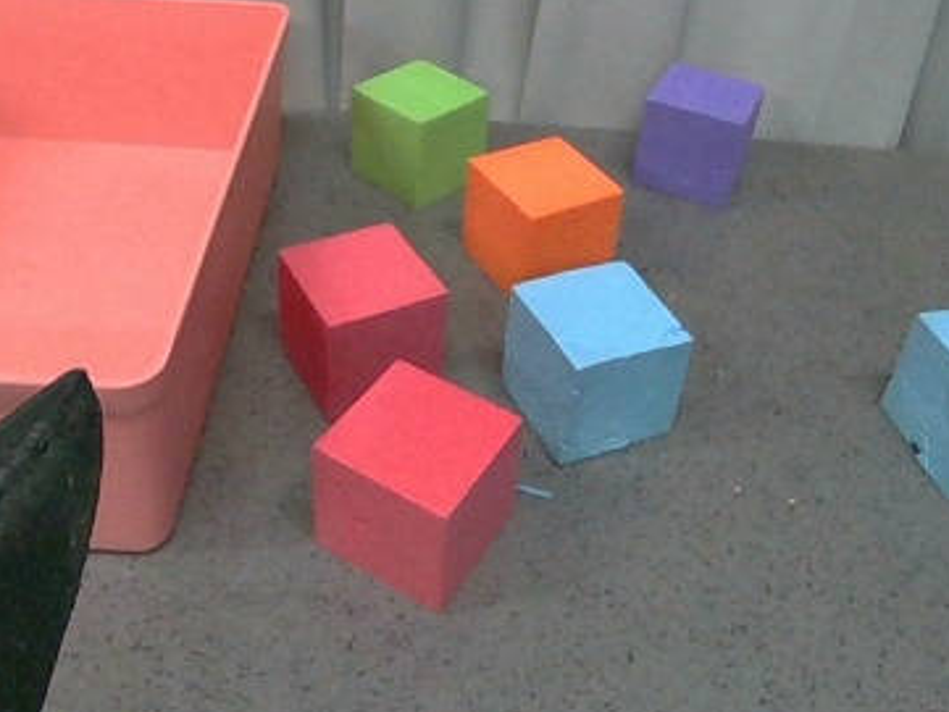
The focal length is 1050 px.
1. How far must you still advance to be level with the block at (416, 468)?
210 millimetres
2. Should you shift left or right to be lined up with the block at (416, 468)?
Left
